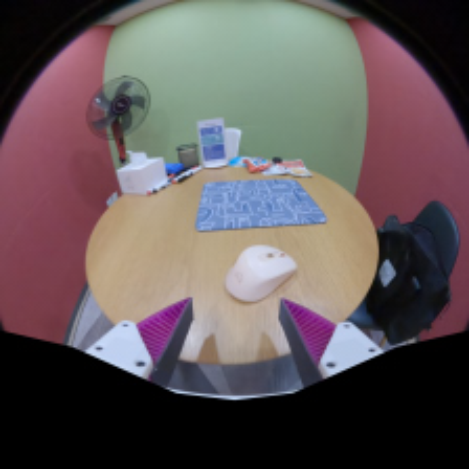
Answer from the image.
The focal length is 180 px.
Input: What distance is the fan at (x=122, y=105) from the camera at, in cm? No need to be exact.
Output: 70 centimetres
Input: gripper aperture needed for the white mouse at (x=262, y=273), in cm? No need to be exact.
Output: 10 centimetres
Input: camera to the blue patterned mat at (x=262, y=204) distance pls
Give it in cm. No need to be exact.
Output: 45 centimetres
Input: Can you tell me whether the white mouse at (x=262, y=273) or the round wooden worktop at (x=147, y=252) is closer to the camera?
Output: the white mouse
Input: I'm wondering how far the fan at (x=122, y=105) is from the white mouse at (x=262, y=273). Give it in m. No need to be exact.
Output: 1.15 metres
